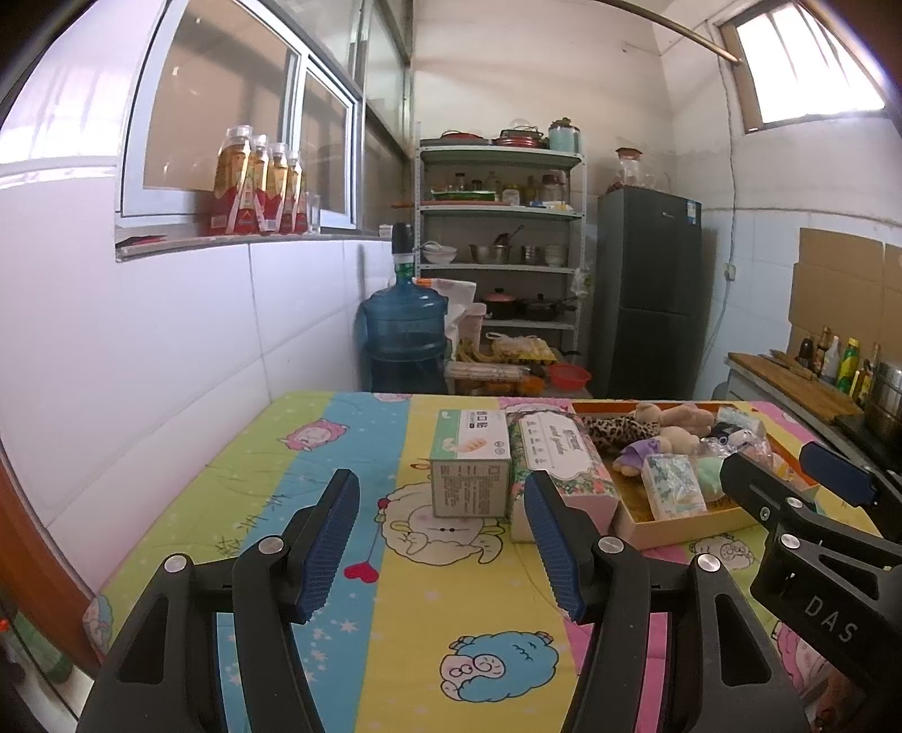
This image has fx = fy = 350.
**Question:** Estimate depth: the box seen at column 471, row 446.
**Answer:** The camera is 0.280m from the box seen at column 471, row 446.

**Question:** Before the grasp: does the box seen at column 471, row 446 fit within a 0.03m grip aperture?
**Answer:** No.

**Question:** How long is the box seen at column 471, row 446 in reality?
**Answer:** About 0.099m.

